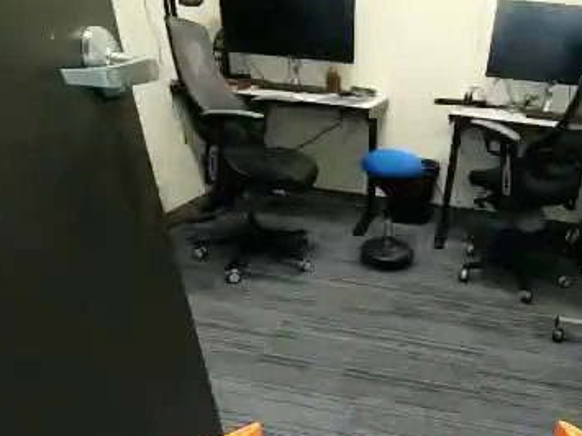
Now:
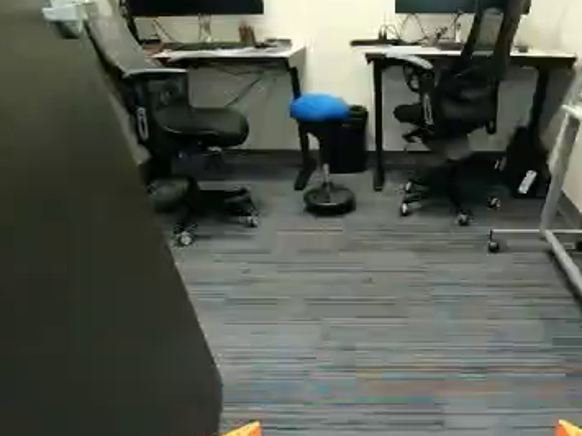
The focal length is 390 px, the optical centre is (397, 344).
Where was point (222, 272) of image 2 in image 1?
[261, 320]
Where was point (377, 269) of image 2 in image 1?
[425, 343]
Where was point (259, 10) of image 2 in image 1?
[350, 59]
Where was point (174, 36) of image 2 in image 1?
[263, 74]
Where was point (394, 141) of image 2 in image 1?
[463, 200]
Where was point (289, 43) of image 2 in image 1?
[373, 94]
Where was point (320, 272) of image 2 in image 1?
[363, 337]
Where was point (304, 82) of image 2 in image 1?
[381, 133]
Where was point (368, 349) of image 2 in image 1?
out of view
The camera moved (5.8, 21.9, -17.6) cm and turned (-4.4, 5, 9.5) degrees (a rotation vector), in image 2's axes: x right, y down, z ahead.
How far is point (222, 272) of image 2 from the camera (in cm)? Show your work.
Same point in image 1: (261, 320)
Lens distortion: small
With the camera's turn undone = (261, 320) rotated by (4.4, -5, -9.5) degrees = (216, 315)
Disparity in y = 315 − 272 = 43 px
Pixels from centre = 315 − 344 = -29 px
Depth = (focal length × move down − pixels from centre × move ahead) / disparity = (390 × 21.9 − (-29) × (-17.6)) / 43 = (8541 − 510.4) / 43 = 8030.6 / 43 = 186.8 cm
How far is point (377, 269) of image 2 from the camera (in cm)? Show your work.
Same point in image 1: (425, 343)
Lens distortion: small
With the camera's turn undone = (425, 343) rotated by (4.4, -5, -9.5) degrees = (388, 311)
Disparity in y = 311 − 269 = 42 px
Pixels from centre = 311 − 344 = -33 px
Depth = (focal length × move down − pixels from centre × move ahead) / disparity = (390 × 21.9 − (-33) × (-17.6)) / 42 = (8541 − 580.8) / 42 = 7960.2 / 42 = 189.5 cm
